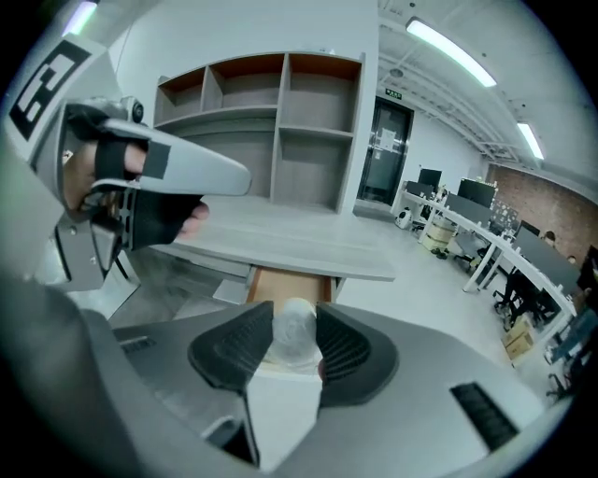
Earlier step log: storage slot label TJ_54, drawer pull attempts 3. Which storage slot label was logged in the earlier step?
The storage slot label was TJ_54.
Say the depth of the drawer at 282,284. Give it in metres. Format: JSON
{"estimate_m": 0.352}
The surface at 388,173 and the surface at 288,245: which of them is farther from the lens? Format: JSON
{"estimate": "surface at 388,173"}
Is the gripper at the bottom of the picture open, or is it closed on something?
It is closed around a pale, translucent object.
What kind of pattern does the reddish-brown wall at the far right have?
A brick pattern
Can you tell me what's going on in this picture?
A fisheye view of an office shows a gripper holding a pale, translucent object in front of a desk with shelves and an open drawer, with another gripper device held by a hand at the left.
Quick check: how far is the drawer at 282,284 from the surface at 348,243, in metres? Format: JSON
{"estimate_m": 0.194}
